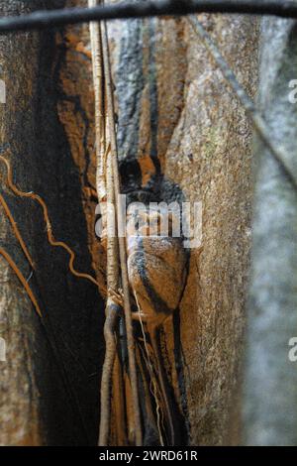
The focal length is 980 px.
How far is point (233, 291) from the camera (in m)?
0.868
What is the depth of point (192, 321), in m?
0.925
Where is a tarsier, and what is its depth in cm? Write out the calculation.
Pixel: (153, 297)
Edge pixels: (149, 204), (161, 442)
Apparent size = sqrt((161 - 149)**2 + (442 - 204)**2) = 238 px
Physical size ~ 22.6 cm
Depth = focal length * physical size / apparent size = 980 * 22.6 / 238 = 93.1 cm
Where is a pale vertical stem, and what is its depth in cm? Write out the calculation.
Pixel: (123, 243)
Edge pixels: (105, 26), (138, 445)
Apparent size = sqrt((138 - 105)**2 + (445 - 26)**2) = 420 px
Physical size ~ 38.0 cm
Depth = focal length * physical size / apparent size = 980 * 38.0 / 420 = 88.7 cm
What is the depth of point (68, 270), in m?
0.997
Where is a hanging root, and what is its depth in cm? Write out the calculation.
Pixel: (108, 370)
Edge pixels: (103, 445), (112, 300)
Apparent size = sqrt((112 - 103)**2 + (445 - 300)**2) = 145 px
Physical size ~ 12.8 cm
Depth = focal length * physical size / apparent size = 980 * 12.8 / 145 = 86.5 cm
